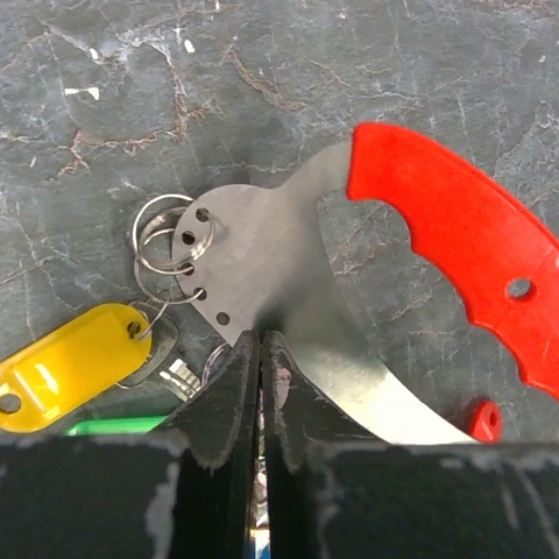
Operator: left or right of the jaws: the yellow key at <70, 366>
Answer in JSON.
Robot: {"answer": "left"}
